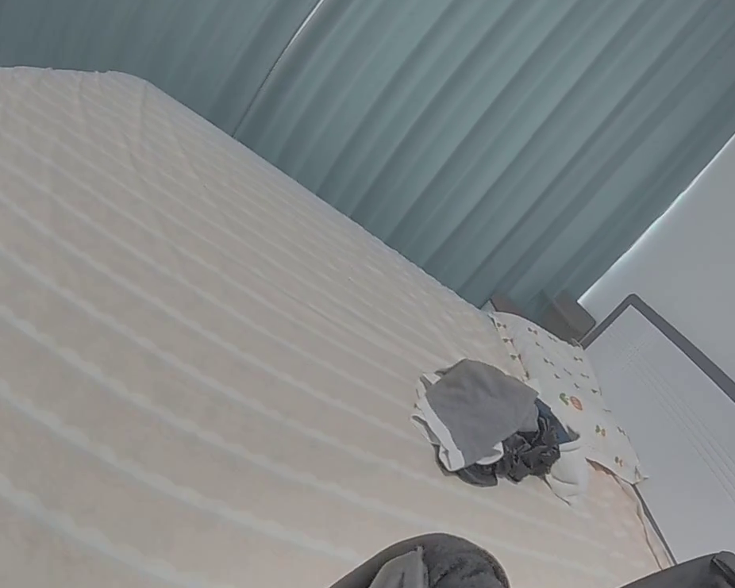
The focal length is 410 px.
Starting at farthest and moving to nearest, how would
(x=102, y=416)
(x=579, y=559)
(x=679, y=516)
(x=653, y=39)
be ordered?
(x=653, y=39), (x=679, y=516), (x=579, y=559), (x=102, y=416)

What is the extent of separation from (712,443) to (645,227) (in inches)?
46.76

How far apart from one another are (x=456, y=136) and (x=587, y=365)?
105.8cm

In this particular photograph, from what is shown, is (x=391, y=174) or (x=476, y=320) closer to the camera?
(x=476, y=320)

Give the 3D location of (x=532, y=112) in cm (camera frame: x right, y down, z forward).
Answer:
(65.1, -76.7, 156.2)

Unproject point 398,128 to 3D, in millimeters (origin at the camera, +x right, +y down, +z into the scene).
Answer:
(115, -673, 1641)

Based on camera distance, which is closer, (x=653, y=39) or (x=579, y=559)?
(x=579, y=559)

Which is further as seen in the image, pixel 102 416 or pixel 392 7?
pixel 392 7

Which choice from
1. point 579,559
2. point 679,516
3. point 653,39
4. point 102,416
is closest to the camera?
point 102,416

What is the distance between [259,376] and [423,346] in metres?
0.481

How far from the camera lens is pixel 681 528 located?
766 millimetres

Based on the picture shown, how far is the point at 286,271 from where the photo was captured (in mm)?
824

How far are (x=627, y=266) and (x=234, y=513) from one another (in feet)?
6.193

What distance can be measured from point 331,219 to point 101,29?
144.4cm

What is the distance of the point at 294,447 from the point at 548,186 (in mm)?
1628

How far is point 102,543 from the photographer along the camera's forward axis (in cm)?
26.0

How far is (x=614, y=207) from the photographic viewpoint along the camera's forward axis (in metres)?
1.679

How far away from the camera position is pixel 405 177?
171.8cm

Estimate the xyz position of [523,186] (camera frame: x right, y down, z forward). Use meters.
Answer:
(0.657, -0.480, 1.687)

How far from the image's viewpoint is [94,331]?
1.384ft

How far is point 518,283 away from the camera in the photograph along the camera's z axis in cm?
186.7

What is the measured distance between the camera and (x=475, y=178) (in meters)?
1.693

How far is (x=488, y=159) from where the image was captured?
5.434 ft
